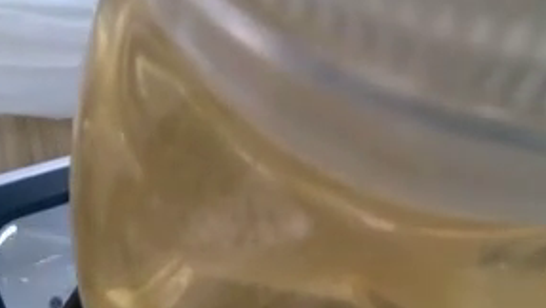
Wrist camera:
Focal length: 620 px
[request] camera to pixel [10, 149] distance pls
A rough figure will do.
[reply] approx. 246 mm
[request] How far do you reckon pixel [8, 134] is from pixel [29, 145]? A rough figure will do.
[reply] approx. 9 mm
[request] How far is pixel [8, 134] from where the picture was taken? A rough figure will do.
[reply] approx. 246 mm
